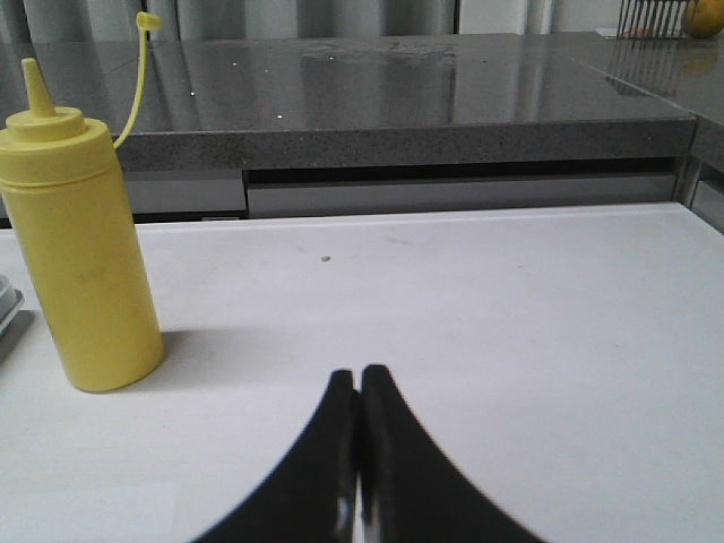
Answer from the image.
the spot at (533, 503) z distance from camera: 0.286 m
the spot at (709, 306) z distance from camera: 0.436 m
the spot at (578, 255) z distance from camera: 0.510 m
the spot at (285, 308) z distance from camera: 0.447 m
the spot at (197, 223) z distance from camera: 0.586 m
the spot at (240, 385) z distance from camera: 0.369 m
